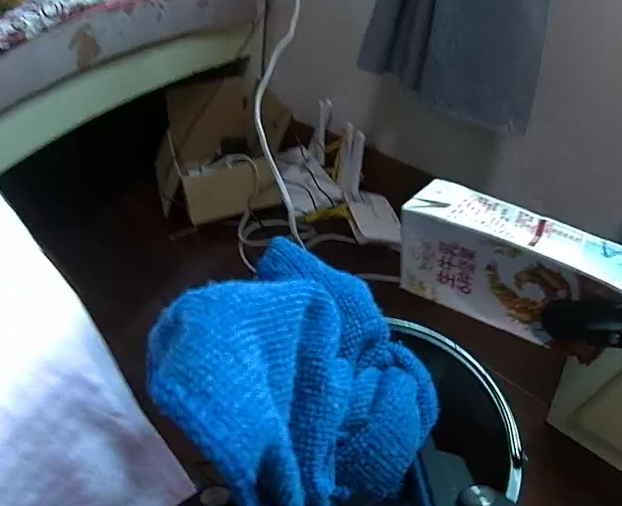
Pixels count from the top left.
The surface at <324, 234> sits 774 millimetres from the camera.
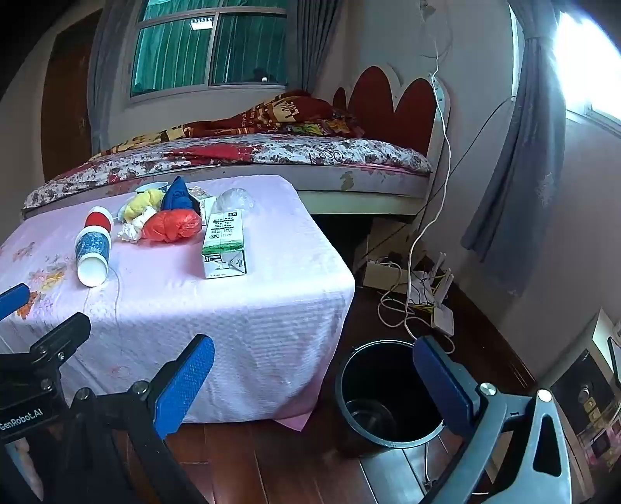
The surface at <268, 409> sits 447 millimetres from the camera.
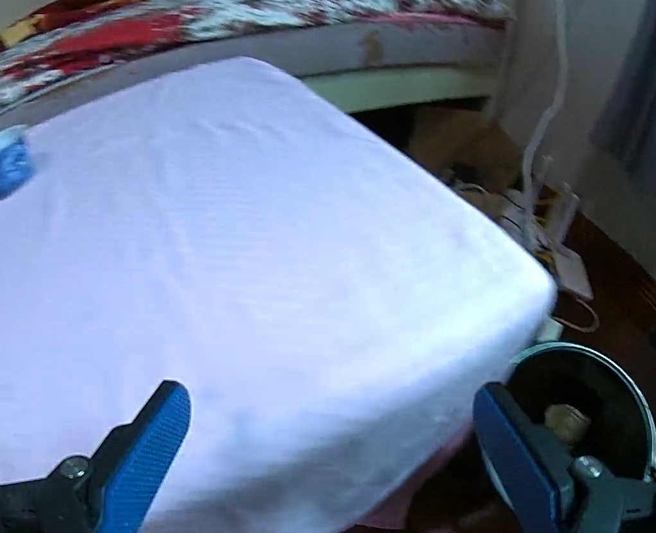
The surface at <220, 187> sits 275 millimetres from the camera.
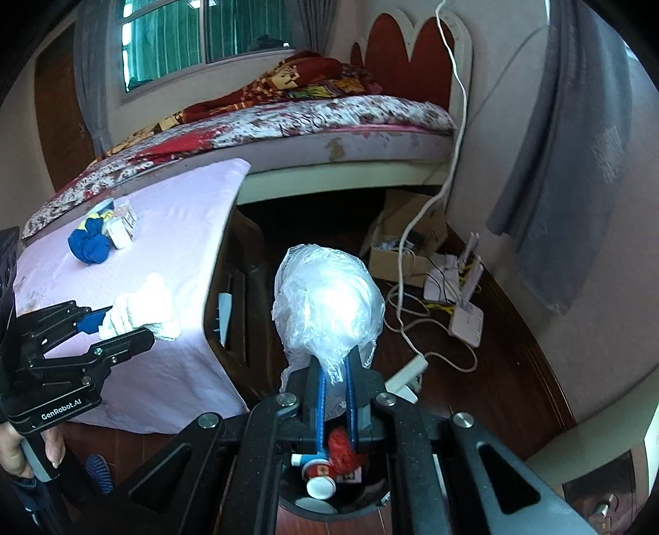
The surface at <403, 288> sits 818 millimetres from the camera.
